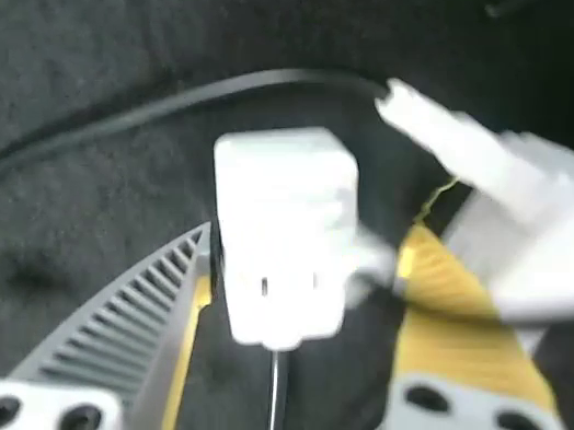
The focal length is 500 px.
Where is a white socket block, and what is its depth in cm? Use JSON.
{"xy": [286, 222], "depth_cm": 10.3}
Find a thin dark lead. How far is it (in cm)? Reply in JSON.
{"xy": [276, 386], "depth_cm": 15.2}
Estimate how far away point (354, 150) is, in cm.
11.9
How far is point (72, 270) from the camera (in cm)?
13.6
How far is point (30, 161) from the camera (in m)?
0.121
